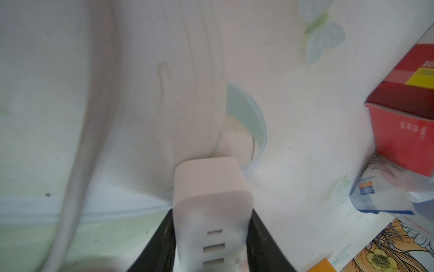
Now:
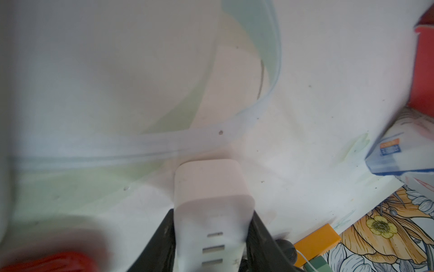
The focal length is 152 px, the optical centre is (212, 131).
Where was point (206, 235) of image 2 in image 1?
moved
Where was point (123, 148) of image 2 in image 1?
[152, 202]
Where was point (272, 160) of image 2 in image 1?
[265, 202]
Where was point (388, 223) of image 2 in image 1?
[388, 257]
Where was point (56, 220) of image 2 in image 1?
[90, 261]
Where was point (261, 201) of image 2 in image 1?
hidden
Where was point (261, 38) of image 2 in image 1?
[252, 125]
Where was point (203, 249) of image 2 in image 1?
moved
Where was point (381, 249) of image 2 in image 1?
out of view
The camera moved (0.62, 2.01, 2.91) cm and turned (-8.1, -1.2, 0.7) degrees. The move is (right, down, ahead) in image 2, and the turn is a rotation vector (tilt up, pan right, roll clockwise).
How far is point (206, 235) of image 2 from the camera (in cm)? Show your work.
Match in image 1: it moved, so can't triangulate
Depth ≈ 7.5 cm
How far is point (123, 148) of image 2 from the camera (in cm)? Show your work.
Match in image 1: (152, 202)
Lens distortion: small, but non-square pixels can throw off triangulation
Depth ≈ 7.0 cm
